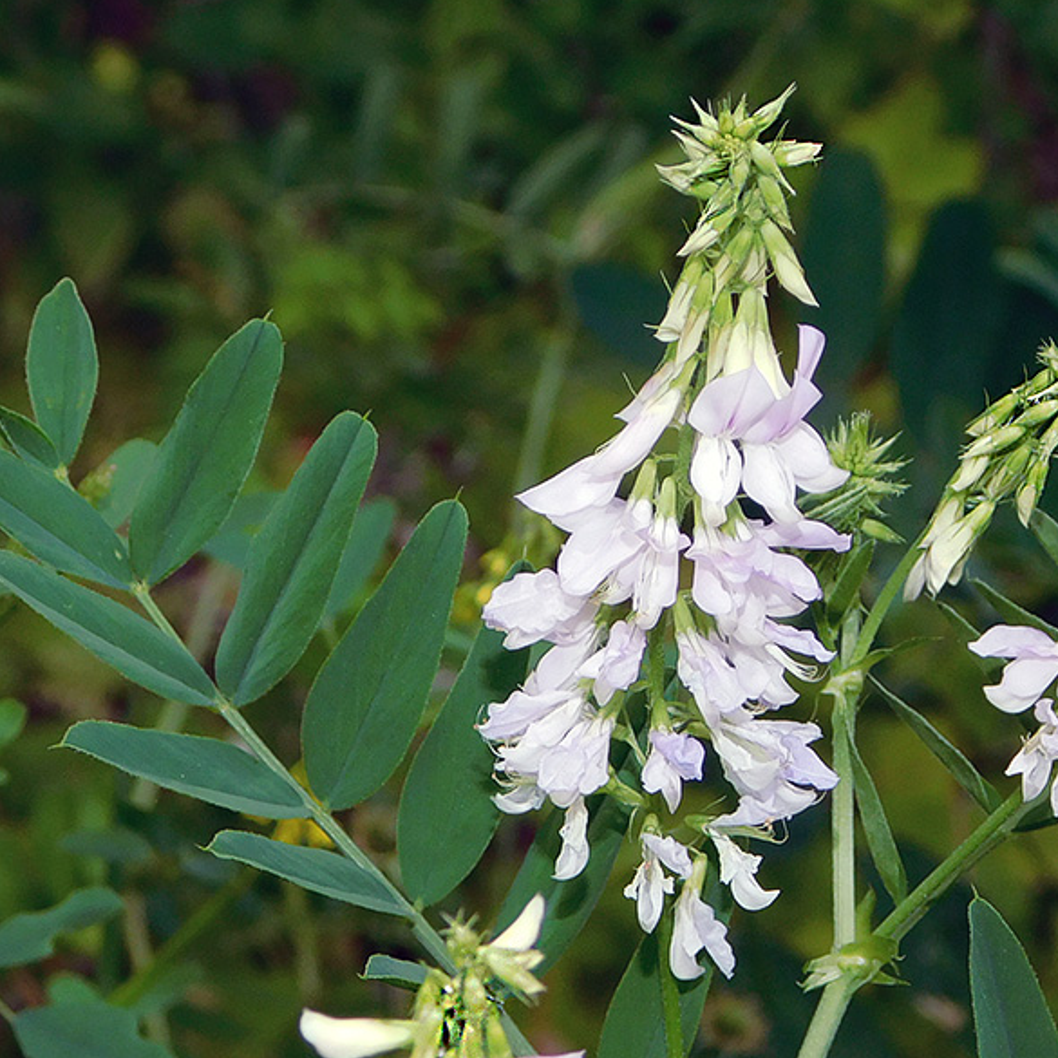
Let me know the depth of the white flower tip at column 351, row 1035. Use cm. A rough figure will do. 26 cm
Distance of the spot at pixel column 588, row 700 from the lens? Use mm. 295 mm
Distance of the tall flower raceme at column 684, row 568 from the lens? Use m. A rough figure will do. 0.30 m
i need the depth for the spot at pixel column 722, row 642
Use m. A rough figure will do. 0.29 m
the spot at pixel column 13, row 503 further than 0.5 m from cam no
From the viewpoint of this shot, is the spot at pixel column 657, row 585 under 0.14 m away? no
